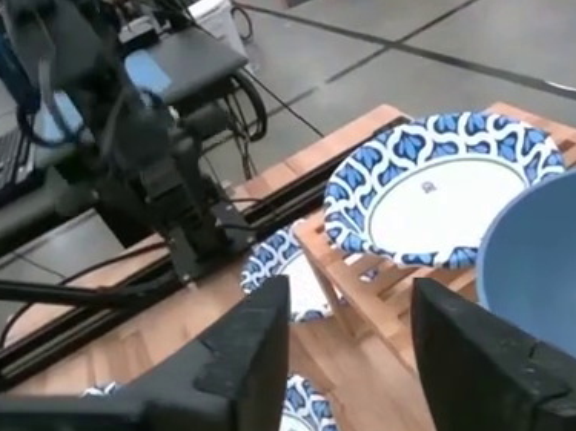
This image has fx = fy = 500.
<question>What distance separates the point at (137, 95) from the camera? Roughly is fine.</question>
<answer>46 centimeters</answer>
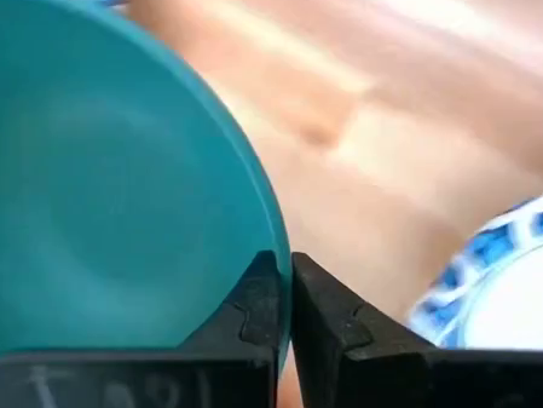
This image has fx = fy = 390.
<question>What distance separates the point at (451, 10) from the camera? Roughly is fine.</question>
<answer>20 centimeters</answer>
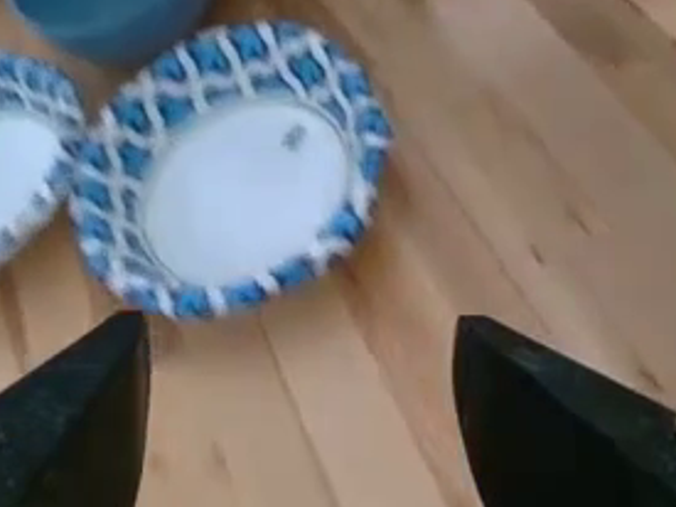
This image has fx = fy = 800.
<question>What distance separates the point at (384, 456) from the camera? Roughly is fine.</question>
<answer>38 centimeters</answer>
